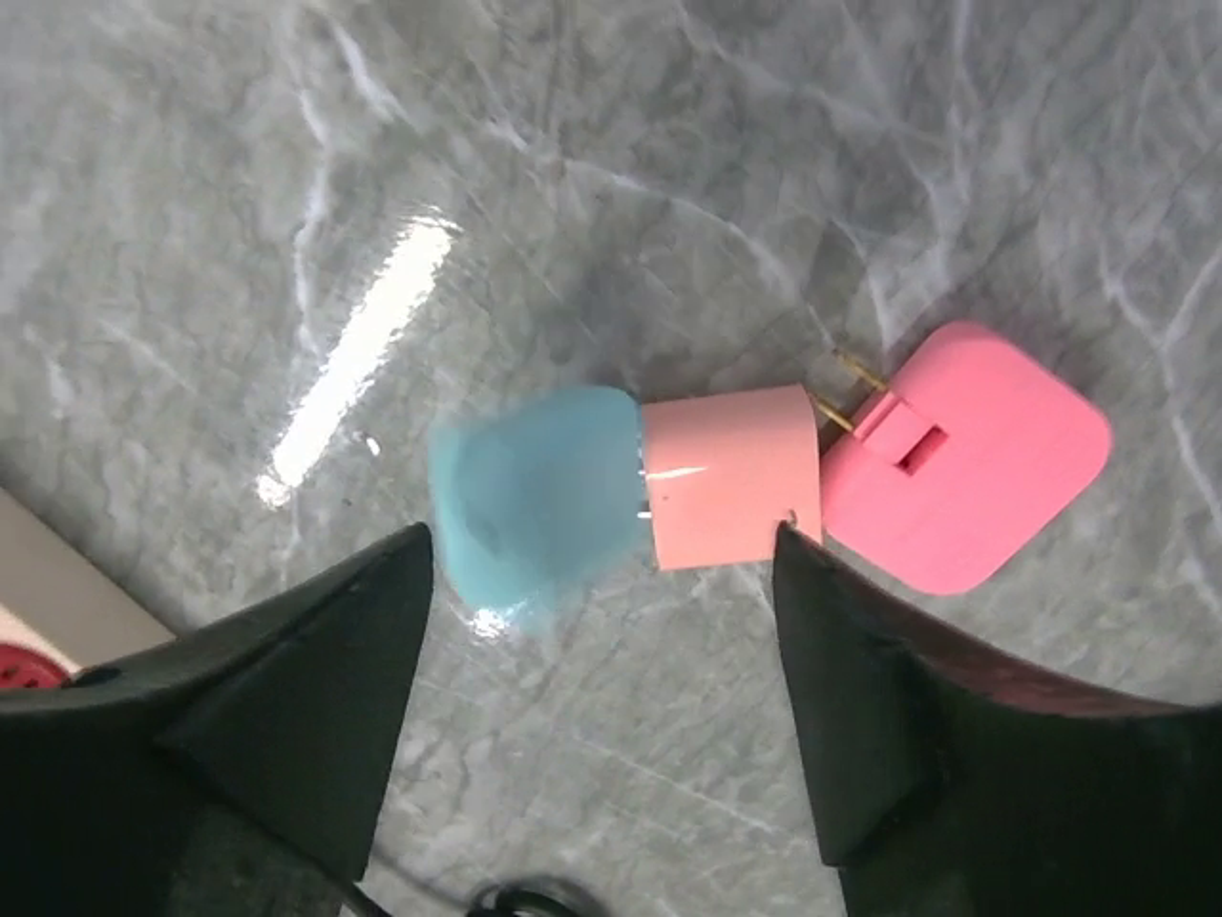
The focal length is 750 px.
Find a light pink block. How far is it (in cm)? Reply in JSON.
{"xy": [736, 501], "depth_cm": 18.4}
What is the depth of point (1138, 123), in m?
0.168
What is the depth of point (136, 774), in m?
0.063
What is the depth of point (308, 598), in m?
0.105
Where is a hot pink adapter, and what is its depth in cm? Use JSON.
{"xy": [965, 457], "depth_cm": 18.8}
